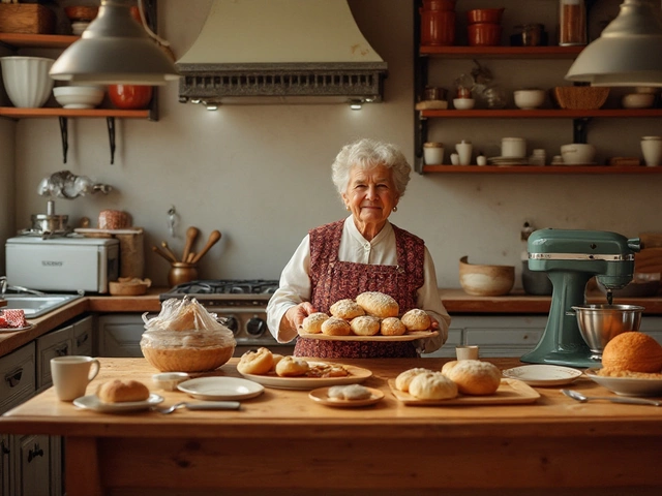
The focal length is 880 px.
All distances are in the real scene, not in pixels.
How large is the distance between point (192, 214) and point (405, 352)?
2.21 metres

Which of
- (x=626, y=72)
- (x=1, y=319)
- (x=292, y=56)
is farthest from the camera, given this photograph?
(x=292, y=56)

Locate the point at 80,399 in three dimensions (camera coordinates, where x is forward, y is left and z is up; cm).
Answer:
(214, 61, -37)

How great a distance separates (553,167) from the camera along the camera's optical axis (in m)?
4.61

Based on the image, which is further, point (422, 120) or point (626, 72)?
point (422, 120)

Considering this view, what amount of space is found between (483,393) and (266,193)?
9.63 ft

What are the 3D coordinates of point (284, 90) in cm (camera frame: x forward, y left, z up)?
(447, 23, 80)

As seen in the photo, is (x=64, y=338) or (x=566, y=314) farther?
(x=64, y=338)

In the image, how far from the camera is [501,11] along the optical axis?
4613mm

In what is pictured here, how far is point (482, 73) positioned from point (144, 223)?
6.73 ft

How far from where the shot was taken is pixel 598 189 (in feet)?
16.1

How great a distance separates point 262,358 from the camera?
2396 millimetres

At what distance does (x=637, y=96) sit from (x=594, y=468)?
3.00 m

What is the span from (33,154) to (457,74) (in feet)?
7.90

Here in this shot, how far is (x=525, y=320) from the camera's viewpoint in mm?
4336

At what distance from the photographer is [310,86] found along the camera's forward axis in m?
4.43

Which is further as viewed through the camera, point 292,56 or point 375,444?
point 292,56

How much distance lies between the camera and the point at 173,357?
96.7 inches

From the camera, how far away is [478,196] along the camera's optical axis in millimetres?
4938

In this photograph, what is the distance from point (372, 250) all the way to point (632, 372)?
1.18 metres

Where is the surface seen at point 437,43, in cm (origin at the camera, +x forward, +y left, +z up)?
(460, -55, 107)

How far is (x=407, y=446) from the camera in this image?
2.09m

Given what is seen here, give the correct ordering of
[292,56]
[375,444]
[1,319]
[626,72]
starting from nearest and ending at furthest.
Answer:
[375,444] < [626,72] < [1,319] < [292,56]
